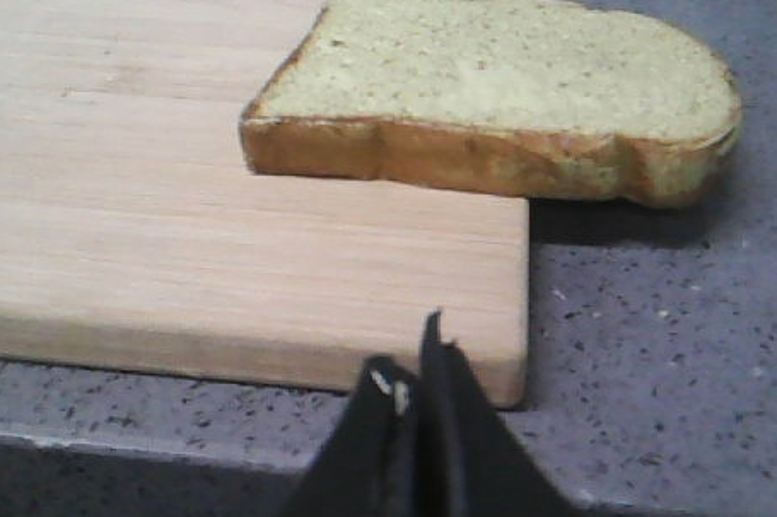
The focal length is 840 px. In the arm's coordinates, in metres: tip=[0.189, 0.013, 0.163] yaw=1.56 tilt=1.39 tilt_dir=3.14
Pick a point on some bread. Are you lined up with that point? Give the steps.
Bread: at (499, 87)
Going straight down, the gripper lands: below the picture
Error right in the picture ≈ 0.025 m
Error up in the picture ≈ 0.153 m
Picture right, in the arm's axes = (cos(yaw), sin(yaw)) = (cos(1.56), sin(1.56)) = (0.011, 1.000)
Picture up, in the arm's axes = (-sin(yaw), cos(yaw)) = (-1.000, 0.011)
Move = error right * picture right + error up * picture up = 0.025 * (0.011, 1.000) + 0.153 * (-1.000, 0.011) = (-0.153, 0.027) m
New position = tip + move = (0.189, 0.013) + (-0.153, 0.027) = (0.036, 0.040) m
Distance to move = sqrt((-0.153)^2 + 0.027^2) = 0.155 m
Lined up (within 0.02 m)? 0.155 >= 0.02, so no
